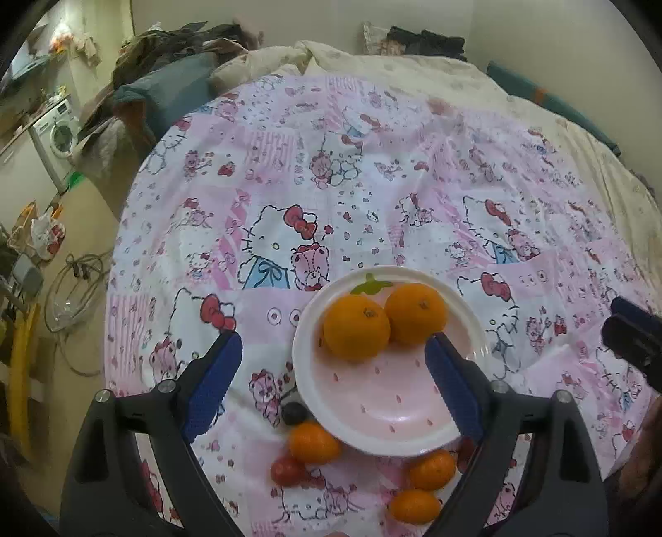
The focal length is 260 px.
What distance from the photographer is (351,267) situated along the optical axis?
0.953 ft

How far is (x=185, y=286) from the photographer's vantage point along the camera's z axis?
0.767 ft

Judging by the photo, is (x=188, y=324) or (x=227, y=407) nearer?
(x=227, y=407)

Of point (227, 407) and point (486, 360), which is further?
point (486, 360)

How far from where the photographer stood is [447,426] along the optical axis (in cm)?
17.6

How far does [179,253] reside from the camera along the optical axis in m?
0.260

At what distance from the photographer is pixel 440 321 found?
221 millimetres

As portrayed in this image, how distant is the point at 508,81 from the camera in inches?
32.18

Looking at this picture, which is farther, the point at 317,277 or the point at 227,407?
the point at 317,277

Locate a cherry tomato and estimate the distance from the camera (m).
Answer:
(287, 471), 0.149 m

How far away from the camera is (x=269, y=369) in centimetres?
21.4

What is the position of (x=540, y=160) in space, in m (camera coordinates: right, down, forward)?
(0.585, -0.296, 0.495)

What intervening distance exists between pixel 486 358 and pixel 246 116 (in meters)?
0.544

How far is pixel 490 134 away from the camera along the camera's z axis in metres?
0.507

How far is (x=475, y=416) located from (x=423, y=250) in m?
0.270

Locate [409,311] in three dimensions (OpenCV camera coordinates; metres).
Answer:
(0.070, 0.042, 0.222)

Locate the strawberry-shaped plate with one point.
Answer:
(326, 396)

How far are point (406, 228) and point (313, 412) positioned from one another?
0.823 ft

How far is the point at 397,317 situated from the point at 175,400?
198 millimetres
